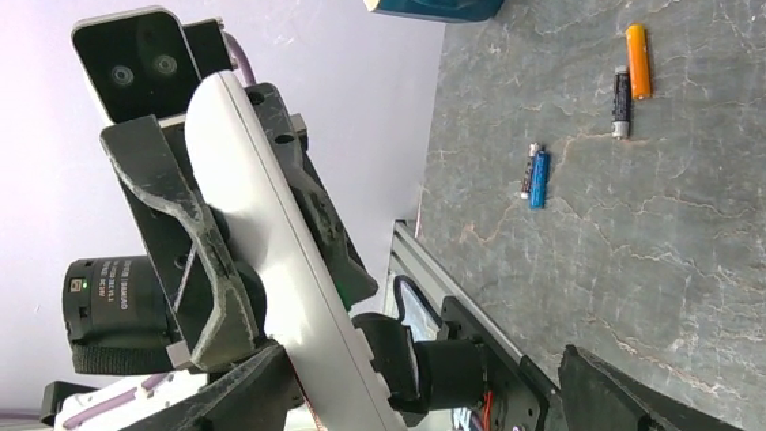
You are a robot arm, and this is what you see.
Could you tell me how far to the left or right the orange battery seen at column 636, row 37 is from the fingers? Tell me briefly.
Approximately 12.3 centimetres right.
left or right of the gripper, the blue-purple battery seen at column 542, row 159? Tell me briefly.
Should be right.
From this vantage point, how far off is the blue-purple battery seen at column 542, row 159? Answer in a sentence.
I'd say 40.1 centimetres.
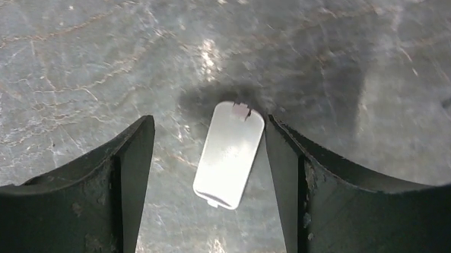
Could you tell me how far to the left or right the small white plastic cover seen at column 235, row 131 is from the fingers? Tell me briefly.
Approximately 1.4 centimetres right.
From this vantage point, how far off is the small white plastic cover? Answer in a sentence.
I'd say 16.0 centimetres.
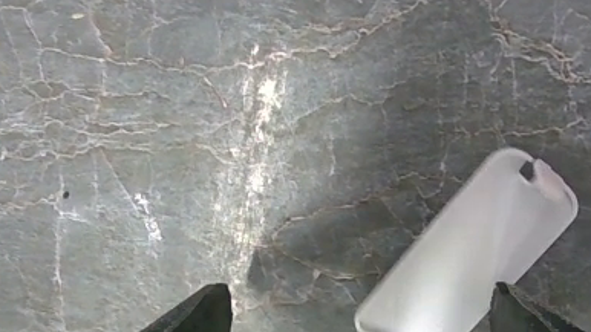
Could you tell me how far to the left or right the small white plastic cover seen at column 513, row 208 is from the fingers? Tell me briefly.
Approximately 3.8 centimetres right.
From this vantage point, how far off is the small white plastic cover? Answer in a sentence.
I'd say 14.3 centimetres.
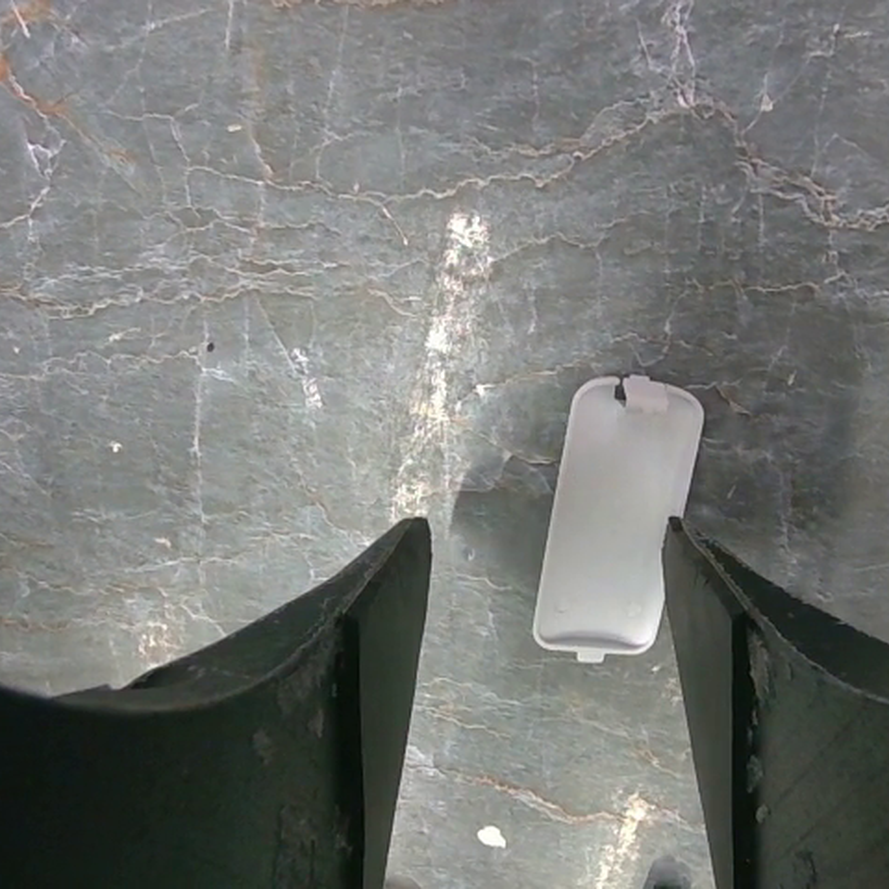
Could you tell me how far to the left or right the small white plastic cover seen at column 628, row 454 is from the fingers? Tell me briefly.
Approximately 1.8 centimetres right.
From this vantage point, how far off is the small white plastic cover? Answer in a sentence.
I'd say 15.1 centimetres.
